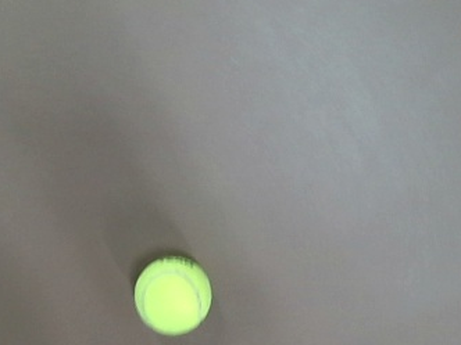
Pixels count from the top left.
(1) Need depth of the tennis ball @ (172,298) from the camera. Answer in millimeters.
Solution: ~441 mm.
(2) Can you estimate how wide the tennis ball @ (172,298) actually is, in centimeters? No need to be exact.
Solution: ~6 cm.
